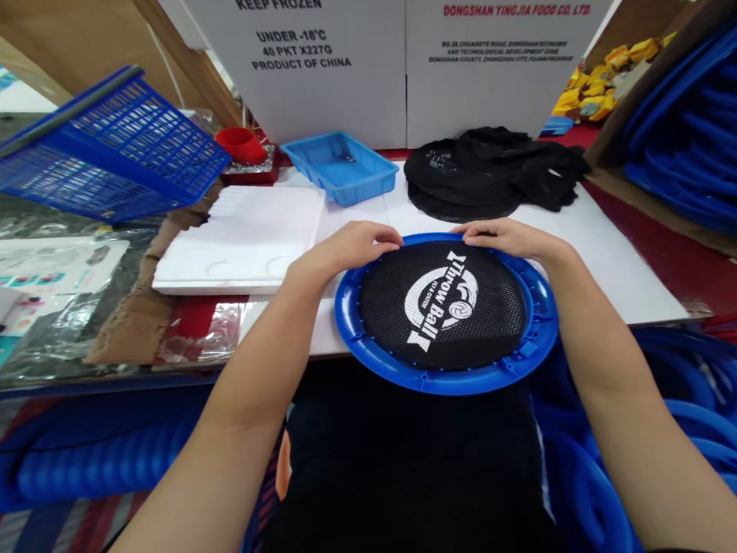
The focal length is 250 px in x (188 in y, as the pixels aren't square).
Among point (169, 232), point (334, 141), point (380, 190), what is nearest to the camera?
point (169, 232)

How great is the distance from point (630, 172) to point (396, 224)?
19.48 inches

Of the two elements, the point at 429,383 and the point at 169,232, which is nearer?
the point at 429,383

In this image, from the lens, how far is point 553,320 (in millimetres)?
294

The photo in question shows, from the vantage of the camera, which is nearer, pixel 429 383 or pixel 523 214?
pixel 429 383

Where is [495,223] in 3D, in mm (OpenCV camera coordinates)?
(183, -101, 326)

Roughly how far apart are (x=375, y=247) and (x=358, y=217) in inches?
5.89

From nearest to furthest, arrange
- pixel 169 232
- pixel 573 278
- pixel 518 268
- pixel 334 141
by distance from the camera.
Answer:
1. pixel 573 278
2. pixel 518 268
3. pixel 169 232
4. pixel 334 141

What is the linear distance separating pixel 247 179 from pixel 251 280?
308mm

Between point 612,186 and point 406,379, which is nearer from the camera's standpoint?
point 406,379

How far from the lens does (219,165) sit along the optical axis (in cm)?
41.6

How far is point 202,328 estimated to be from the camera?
0.378 meters

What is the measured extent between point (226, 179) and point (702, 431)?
3.772ft

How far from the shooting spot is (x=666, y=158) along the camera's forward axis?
0.330 metres

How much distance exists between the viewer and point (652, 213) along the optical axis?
373mm

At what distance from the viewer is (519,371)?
0.869 ft

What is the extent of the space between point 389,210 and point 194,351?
0.391 meters

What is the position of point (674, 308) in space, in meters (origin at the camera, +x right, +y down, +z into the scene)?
(0.453, 0.064, 0.288)

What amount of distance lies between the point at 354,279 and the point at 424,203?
0.228 meters

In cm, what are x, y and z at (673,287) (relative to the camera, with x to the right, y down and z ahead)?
(47.3, 2.4, 30.1)

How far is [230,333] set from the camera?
1.207 ft

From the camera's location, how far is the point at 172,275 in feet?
1.226

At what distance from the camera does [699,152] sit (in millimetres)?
293
